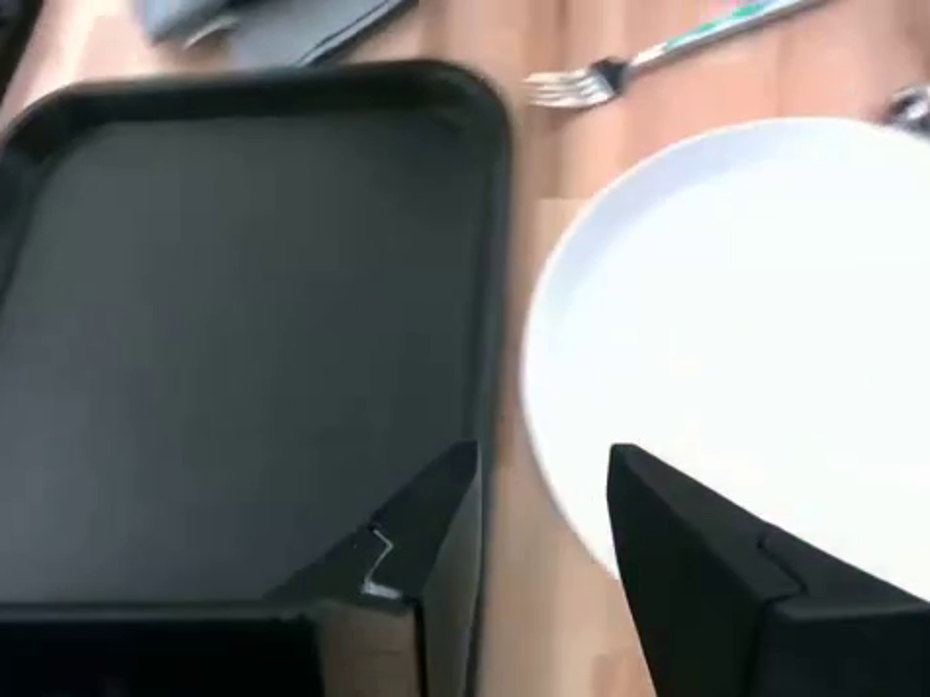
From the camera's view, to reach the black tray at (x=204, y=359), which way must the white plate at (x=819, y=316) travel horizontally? left
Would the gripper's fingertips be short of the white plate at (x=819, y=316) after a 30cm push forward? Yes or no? No
